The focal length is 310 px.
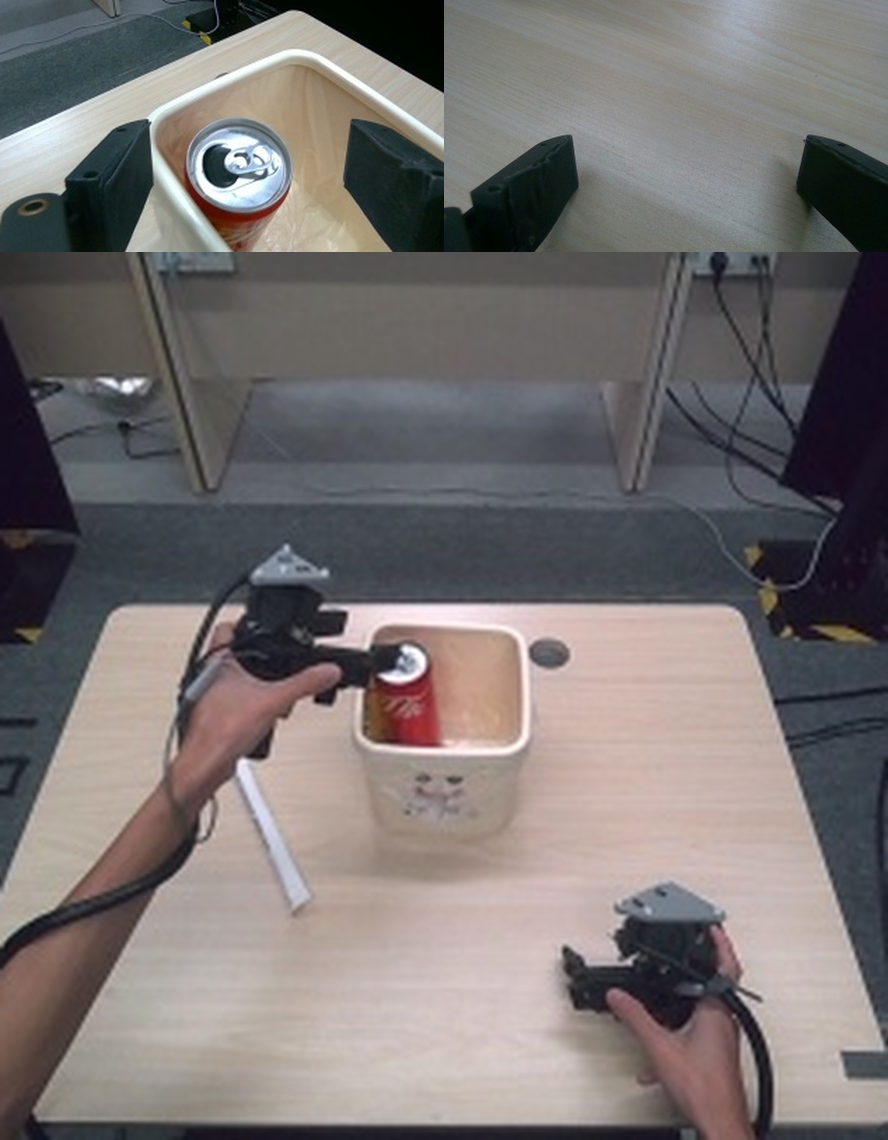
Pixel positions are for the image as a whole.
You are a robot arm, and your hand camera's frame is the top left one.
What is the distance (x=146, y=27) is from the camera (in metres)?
1.559

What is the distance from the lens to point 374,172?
8.2 centimetres

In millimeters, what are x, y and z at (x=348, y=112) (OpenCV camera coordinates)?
(96, -10, 229)

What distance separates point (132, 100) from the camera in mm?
382

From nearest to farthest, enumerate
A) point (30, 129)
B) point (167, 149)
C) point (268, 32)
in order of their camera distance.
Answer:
point (167, 149) < point (30, 129) < point (268, 32)

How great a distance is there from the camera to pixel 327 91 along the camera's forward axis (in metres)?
0.235

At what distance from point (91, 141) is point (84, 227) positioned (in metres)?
0.292

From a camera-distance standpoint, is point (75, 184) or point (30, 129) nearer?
point (75, 184)

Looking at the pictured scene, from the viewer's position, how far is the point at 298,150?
285 millimetres

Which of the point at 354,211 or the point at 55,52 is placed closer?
the point at 354,211

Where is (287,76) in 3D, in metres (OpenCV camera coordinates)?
(0.052, -0.039, 0.237)

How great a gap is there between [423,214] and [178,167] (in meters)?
0.156

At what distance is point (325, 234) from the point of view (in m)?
0.285

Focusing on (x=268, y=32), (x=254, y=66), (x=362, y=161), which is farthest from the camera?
(x=268, y=32)

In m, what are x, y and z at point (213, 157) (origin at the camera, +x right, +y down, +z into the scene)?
(-0.004, 0.016, 0.156)

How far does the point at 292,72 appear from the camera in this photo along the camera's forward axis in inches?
9.31

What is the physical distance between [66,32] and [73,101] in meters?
0.479

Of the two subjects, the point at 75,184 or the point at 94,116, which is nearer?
the point at 75,184

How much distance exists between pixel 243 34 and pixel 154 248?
35.1 centimetres

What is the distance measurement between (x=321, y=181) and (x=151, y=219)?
0.164 meters

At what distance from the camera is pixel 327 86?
232mm

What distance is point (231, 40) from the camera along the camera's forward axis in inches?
18.87

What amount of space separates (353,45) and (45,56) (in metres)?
1.334
